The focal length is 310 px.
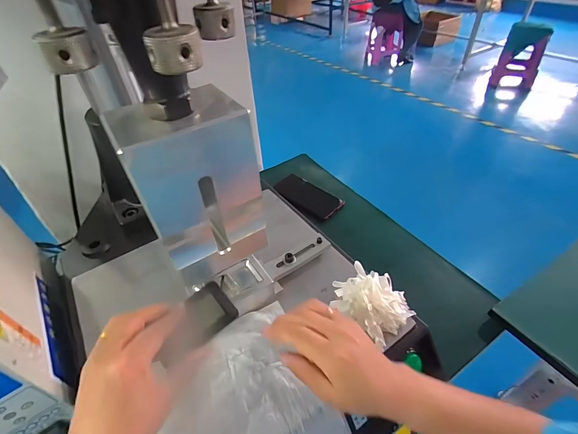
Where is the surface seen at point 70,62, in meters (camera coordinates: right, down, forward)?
(-0.125, -0.088, 0.177)

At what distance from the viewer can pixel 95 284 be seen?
0.44 m

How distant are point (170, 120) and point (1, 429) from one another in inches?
14.38

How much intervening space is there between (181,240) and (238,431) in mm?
199

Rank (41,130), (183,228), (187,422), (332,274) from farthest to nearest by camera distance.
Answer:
(41,130), (332,274), (187,422), (183,228)

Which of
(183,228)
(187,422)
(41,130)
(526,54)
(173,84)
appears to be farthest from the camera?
(526,54)

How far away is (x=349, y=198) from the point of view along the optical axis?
651 millimetres

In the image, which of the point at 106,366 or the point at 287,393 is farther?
the point at 287,393

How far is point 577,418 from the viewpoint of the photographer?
1.351 ft

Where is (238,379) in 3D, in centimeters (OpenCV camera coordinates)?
(-5.6, 17.9, 34.1)

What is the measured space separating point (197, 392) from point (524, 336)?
1.403 ft

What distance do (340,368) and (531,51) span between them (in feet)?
7.96

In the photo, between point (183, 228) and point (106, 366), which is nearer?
point (106, 366)

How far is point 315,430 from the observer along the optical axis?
0.31m

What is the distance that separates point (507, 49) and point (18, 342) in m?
2.72

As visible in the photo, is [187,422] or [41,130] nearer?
[187,422]

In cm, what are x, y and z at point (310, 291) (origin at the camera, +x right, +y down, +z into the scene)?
(2.9, 10.2, 42.2)

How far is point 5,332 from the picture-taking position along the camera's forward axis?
306mm

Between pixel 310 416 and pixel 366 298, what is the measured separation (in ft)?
0.45

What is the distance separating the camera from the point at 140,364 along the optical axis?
238mm

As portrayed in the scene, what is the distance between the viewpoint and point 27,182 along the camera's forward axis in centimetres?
54.4

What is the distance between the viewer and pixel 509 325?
43.2cm

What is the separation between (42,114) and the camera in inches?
20.13
